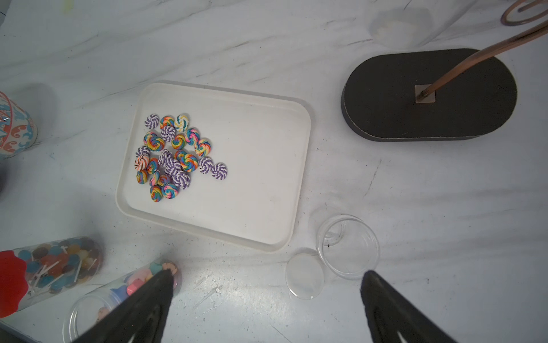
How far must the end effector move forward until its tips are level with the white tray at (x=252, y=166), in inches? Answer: 8.6
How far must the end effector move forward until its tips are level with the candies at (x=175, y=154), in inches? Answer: 9.4
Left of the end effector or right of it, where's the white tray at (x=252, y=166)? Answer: left
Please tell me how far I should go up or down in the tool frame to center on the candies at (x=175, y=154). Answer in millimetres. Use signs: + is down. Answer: 34
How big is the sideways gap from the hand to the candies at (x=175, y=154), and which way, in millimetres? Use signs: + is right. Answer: -158
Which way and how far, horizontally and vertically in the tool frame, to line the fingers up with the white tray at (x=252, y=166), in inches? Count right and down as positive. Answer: -1.0, 1.7
